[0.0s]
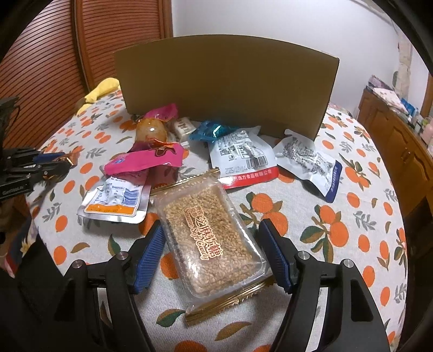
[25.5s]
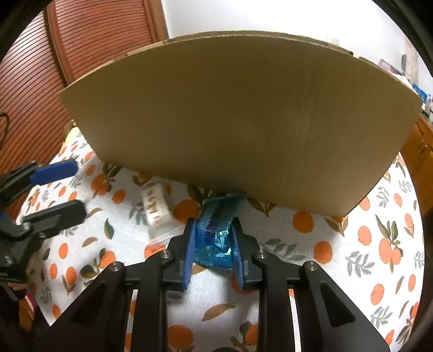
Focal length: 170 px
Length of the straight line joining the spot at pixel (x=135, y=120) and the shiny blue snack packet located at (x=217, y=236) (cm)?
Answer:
9.7 centimetres
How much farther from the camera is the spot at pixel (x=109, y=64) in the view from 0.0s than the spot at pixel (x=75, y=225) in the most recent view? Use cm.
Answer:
54.4 centimetres
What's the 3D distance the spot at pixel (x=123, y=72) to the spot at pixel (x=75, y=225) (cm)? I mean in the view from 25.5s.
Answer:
10.2 centimetres
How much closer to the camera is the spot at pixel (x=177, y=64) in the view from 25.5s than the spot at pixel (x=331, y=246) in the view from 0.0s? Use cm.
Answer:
4.2 centimetres
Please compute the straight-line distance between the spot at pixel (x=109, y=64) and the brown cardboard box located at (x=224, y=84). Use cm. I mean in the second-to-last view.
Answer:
91.3 centimetres
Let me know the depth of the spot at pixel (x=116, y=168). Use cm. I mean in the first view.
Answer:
13.1 centimetres
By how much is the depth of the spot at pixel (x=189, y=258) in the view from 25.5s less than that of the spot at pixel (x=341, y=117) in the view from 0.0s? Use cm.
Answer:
18.4 centimetres
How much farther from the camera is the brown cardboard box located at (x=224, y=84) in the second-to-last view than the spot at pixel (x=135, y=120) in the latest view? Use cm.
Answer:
6.4 centimetres
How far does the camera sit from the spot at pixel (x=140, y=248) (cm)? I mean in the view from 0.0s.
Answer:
8.1 centimetres
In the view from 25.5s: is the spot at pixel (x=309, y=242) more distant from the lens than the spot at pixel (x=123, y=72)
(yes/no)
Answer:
yes
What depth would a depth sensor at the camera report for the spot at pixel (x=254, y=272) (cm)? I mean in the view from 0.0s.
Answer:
8.5 centimetres
